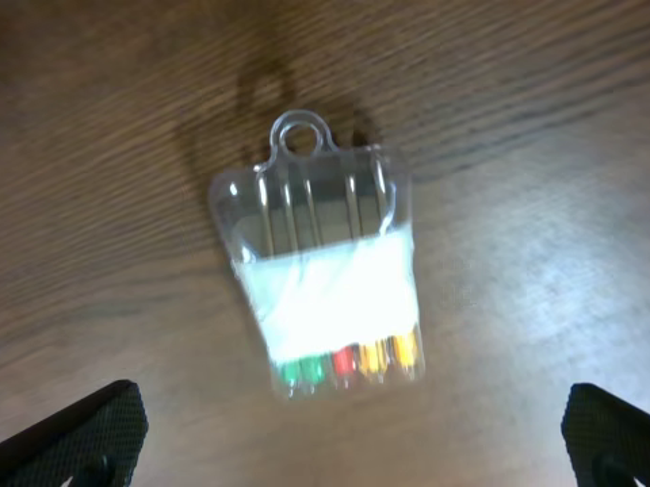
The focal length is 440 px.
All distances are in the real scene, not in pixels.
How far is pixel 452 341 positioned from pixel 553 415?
8.6 centimetres

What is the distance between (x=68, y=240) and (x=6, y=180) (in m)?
0.032

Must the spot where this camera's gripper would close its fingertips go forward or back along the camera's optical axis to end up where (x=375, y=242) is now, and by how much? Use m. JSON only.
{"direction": "forward", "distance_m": 0.061}

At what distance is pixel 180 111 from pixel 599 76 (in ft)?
0.517

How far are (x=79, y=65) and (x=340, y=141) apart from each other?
0.097 meters

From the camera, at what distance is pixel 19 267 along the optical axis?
199mm

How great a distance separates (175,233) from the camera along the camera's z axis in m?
0.191

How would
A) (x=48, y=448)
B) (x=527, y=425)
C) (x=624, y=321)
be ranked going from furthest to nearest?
(x=527, y=425)
(x=624, y=321)
(x=48, y=448)

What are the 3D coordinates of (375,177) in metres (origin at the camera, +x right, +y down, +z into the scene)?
(0.020, -0.026, 0.173)

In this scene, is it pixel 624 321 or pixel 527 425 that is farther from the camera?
pixel 527 425

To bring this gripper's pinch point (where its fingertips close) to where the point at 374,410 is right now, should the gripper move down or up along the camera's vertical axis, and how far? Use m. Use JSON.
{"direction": "down", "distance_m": 0.057}

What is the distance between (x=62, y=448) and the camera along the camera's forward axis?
7.2 centimetres

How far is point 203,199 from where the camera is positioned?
0.183 meters

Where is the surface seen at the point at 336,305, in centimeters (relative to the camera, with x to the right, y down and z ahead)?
(0.5, 2.3, 16.7)

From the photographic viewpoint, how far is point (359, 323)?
0.572 ft

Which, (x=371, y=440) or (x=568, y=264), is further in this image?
(x=371, y=440)

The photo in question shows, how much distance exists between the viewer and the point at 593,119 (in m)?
0.165

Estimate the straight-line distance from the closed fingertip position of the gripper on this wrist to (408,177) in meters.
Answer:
0.107

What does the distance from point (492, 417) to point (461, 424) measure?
1.8 cm

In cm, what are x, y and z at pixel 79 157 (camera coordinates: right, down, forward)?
(-9.5, -3.4, 17.6)

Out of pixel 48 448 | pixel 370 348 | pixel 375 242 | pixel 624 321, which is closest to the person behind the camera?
pixel 48 448

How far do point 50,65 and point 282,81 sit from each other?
82 mm

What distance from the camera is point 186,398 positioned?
9.26 inches

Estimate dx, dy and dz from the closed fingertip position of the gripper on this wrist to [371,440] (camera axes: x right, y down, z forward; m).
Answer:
(0.022, 0.079, 0.156)

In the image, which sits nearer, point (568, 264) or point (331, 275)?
point (331, 275)

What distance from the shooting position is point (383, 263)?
160mm

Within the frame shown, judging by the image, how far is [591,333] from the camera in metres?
0.214
